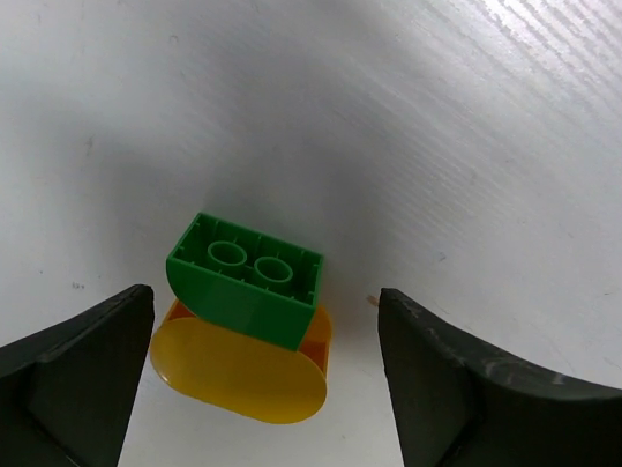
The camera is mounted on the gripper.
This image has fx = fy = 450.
Prompt: Estimate how far pixel (360, 236) lies from pixel (570, 237) in the physical scene. No need to be exact.
Response: approx. 7cm

Prompt: how far away is pixel (570, 237) from the camera in this shot
No need to be exact.
Response: approx. 15cm

Prompt: Order pixel (463, 464) and pixel (426, 316) by distance to the camera: which is closest?
Response: pixel (463, 464)

